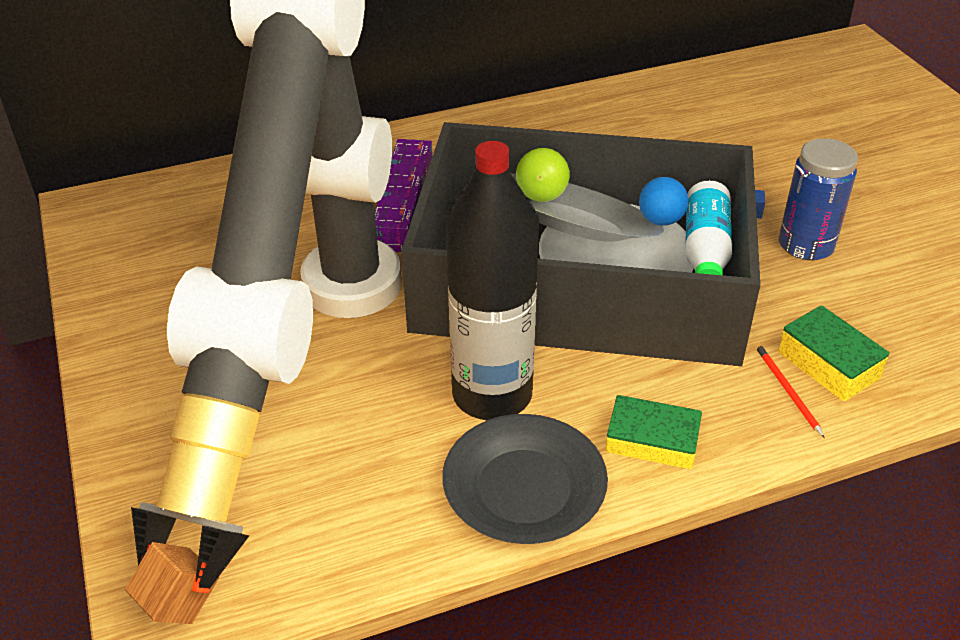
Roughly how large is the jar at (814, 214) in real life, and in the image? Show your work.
Real size ≈ 14.9 cm
Edge pixels: (803, 259), (833, 139)
Size in pixels = sqrt((833 - 803)^2 + (259 - 139)^2) = 124 px
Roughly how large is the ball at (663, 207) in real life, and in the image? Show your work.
Real size ≈ 5.5 cm
Edge pixels: (663, 177), (663, 225)
Size in pixels = 225 - 177 = 48 px
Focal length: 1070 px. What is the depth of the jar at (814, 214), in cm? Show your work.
Distance from the camera = focal length * real size / size in pixels = 1070 * 14.9 / 124 = 128.6 cm
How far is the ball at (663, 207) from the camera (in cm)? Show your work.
Distance from the camera = focal length * real size / size in pixels = 1070 * 5.5 / 48 = 122.6 cm
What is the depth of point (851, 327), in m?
1.176
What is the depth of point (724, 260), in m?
1.195
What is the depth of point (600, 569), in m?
2.106
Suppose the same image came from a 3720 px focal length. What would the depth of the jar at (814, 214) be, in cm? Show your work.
Distance from the camera = focal length * real size / size in pixels = 3720 * 14.9 / 124 = 447.0 cm
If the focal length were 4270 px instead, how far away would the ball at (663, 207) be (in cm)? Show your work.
Distance from the camera = focal length * real size / size in pixels = 4270 * 5.5 / 48 = 489.3 cm
